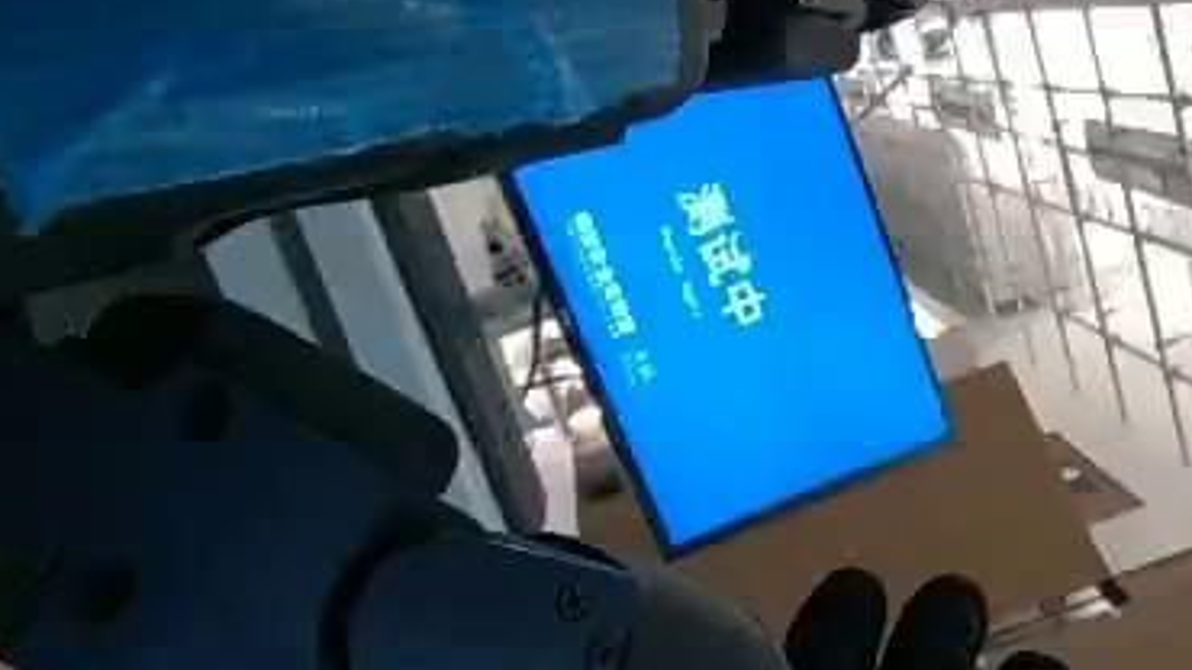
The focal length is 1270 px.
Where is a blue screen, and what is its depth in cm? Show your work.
Position in the image: (739, 323)
Edge pixels: (584, 368), (888, 242)
Span in the image = sqrt((888 - 584)**2 + (368 - 242)**2) = 329 px
Actual span ~ 33.1 cm
Depth = focal length * actual span / span in the image = 1270 * 33.1 / 329 = 127.8 cm
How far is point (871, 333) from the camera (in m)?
1.300
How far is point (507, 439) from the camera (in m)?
1.220
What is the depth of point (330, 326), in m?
1.073
